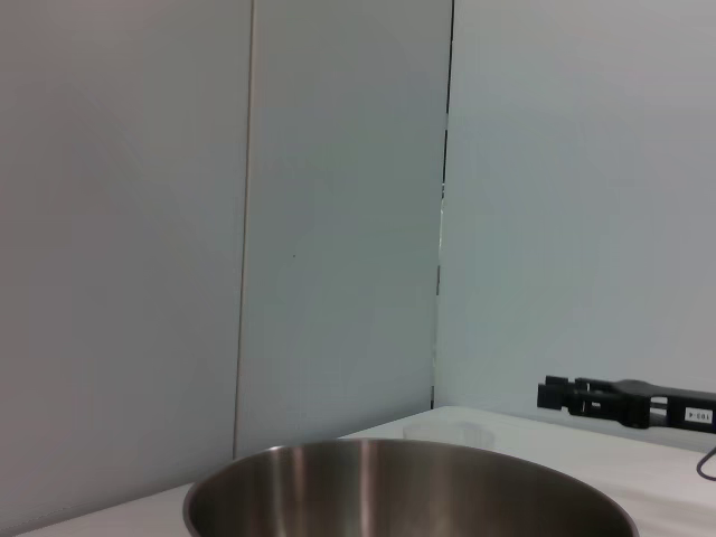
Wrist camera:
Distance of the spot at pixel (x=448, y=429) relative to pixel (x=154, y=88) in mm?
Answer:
About 496 mm.
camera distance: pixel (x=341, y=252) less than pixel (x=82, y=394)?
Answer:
Nope.
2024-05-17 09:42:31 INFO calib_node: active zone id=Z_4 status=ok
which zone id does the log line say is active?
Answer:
Z_4
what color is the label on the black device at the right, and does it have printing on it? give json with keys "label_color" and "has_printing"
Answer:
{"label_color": "white", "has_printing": true}
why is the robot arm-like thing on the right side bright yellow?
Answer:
it isn't yellow, the arm-like thing on the right is black.
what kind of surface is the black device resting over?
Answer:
a plain white tabletop
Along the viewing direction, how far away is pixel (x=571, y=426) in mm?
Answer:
About 868 mm.
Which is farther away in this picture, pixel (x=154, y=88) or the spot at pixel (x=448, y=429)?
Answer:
The spot at pixel (x=448, y=429).
